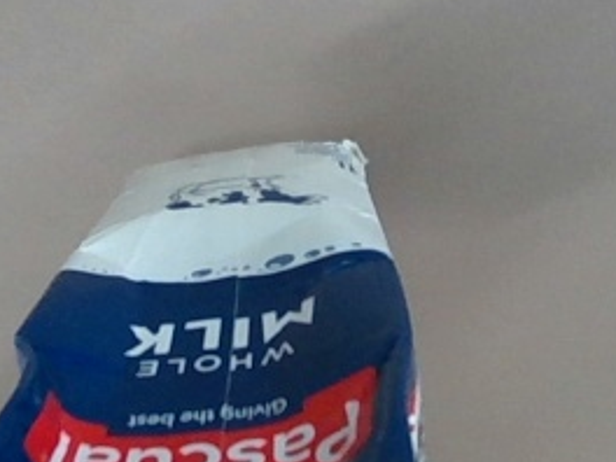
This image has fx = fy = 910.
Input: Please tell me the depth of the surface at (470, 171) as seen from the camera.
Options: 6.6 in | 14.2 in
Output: 14.2 in
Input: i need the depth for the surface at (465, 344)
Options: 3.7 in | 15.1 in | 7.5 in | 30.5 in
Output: 15.1 in
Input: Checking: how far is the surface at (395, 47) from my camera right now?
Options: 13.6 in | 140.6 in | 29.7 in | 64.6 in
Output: 13.6 in
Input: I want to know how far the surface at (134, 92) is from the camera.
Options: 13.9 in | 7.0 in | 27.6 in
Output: 13.9 in
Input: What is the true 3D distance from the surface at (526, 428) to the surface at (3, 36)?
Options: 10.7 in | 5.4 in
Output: 10.7 in
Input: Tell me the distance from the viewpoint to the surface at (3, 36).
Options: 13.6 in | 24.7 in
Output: 13.6 in
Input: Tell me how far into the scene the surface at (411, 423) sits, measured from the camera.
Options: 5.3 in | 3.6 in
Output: 5.3 in
